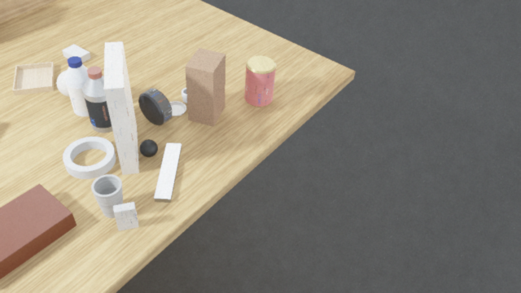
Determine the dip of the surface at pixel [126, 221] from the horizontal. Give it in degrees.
90
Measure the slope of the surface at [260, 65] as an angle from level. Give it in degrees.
0
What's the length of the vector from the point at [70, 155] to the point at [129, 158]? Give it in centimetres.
13.8
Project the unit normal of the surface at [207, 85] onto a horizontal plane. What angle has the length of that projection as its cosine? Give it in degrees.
0
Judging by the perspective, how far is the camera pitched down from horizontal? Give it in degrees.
44
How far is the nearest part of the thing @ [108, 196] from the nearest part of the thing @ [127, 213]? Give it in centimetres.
1.1
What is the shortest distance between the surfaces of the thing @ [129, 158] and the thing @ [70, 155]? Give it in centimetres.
1.4
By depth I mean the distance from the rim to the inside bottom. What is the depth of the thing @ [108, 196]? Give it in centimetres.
7.2
